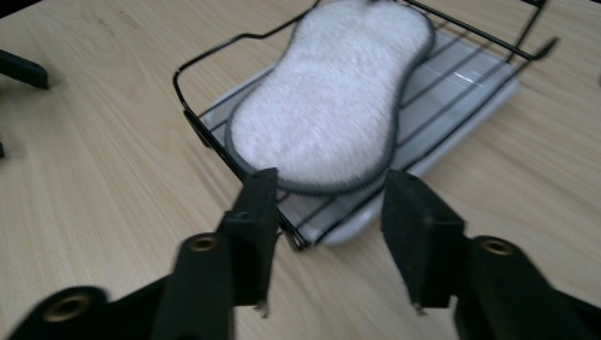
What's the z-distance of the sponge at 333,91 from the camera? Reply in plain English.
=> Approximately 17.0 cm.
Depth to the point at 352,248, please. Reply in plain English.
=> The camera is 17.7 cm from the point at 352,248.
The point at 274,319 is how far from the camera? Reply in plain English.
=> The depth is 16.3 cm.
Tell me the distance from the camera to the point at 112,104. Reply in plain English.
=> Estimated at 26.9 cm.
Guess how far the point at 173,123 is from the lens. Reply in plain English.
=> About 24.7 cm from the camera.
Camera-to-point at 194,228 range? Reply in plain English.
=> 19.6 cm.
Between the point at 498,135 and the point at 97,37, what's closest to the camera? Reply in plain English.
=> The point at 498,135.
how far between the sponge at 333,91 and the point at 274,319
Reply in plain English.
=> I get 12.7 cm.
